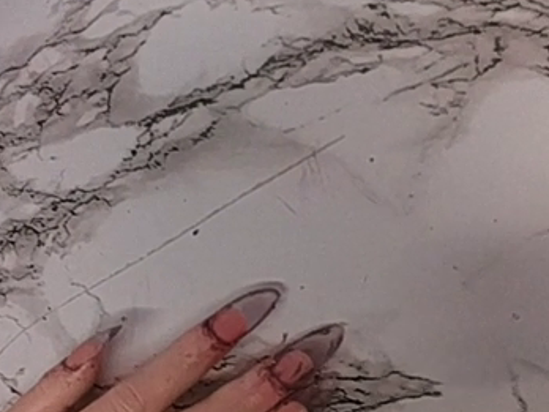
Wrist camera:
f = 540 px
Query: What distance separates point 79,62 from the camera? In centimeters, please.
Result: 23.6 cm
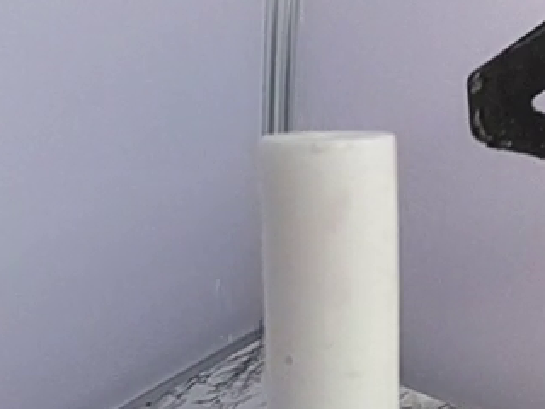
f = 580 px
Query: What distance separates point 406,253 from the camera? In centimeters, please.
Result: 72.0 cm
